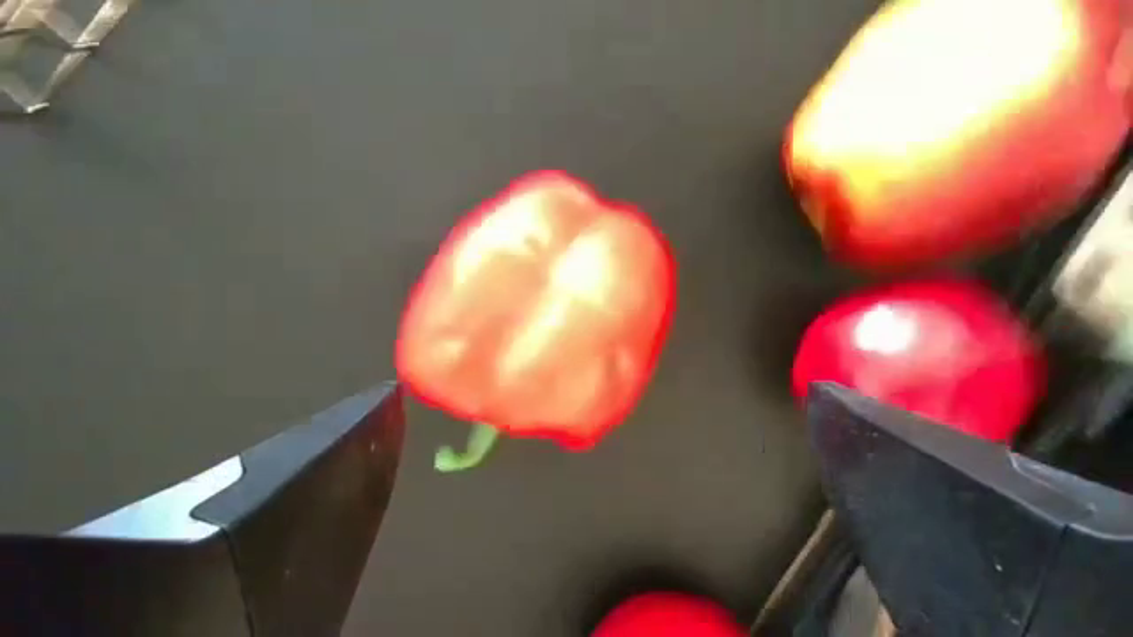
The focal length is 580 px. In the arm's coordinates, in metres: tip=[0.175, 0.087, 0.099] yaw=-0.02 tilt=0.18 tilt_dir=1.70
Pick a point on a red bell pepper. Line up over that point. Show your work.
Red bell pepper: at (539, 328)
Going straight down, the gripper lands at: (611, 358)
Gap right in the picture ≈ -0.019 m
Gap up in the picture ≈ 0.010 m
Picture right, in the arm's axes = (cos(yaw), sin(yaw)) = (cos(-0.02), sin(-0.02)) = (1.000, -0.020)
Picture up, in the arm's axes = (-sin(yaw), cos(yaw)) = (0.020, 1.000)
Move = gap right × picture right + gap up × picture up = -0.019 × (1.000, -0.020) + 0.010 × (0.020, 1.000) = (-0.019, 0.010) m
New position = tip + move = (0.175, 0.087) + (-0.019, 0.010) = (0.156, 0.097) m
Distance to move = √((-0.019)² + 0.010²) = 0.021 m
Already lined up (within 0.02 m)? 0.021 ≥ 0.02, so no
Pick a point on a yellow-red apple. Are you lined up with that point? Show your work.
Yellow-red apple: at (965, 122)
Going straight down, the gripper lands at: (611, 358)
Gap right in the picture ≈ 0.101 m
Gap up in the picture ≈ 0.065 m
Picture right, in the arm's axes = (cos(yaw), sin(yaw)) = (cos(-0.02), sin(-0.02)) = (1.000, -0.020)
Picture up, in the arm's axes = (-sin(yaw), cos(yaw)) = (0.020, 1.000)
Move = gap right × picture right + gap up × picture up = 0.101 × (1.000, -0.020) + 0.065 × (0.020, 1.000) = (0.102, 0.063) m
New position = tip + move = (0.175, 0.087) + (0.102, 0.063) = (0.277, 0.150) m
Distance to move = √(0.102² + 0.063²) = 0.120 m
Lined up (within 0.02 m)? 0.120 ≥ 0.02, so no
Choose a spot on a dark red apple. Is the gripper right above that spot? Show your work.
Dark red apple: at (912, 354)
Going straight down, the gripper lands at: (611, 358)
Gap right in the picture ≈ 0.101 m
Gap up in the picture ≈ -0.006 m
Picture right, in the arm's axes = (cos(yaw), sin(yaw)) = (cos(-0.02), sin(-0.02)) = (1.000, -0.020)
Picture up, in the arm's axes = (-sin(yaw), cos(yaw)) = (0.020, 1.000)
Move = gap right × picture right + gap up × picture up = 0.101 × (1.000, -0.020) + (-0.006) × (0.020, 1.000) = (0.101, -0.008) m
New position = tip + move = (0.175, 0.087) + (0.101, -0.008) = (0.276, 0.079) m
Distance to move = √(0.101² + (-0.008)²) = 0.101 m
Lined up (within 0.02 m)? 0.101 ≥ 0.02, so no
